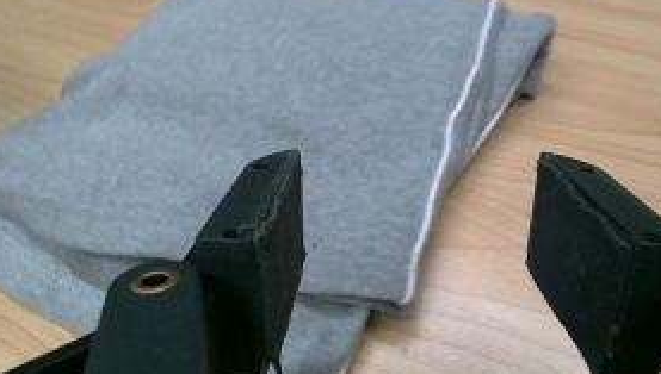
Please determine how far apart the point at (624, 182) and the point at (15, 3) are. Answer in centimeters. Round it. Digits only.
44
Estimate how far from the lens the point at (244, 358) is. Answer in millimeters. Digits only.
77
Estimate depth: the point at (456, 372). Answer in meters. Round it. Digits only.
0.17
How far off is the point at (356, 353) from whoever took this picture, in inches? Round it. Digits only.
7
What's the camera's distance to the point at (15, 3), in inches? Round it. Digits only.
16
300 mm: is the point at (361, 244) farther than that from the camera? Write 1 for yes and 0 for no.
0
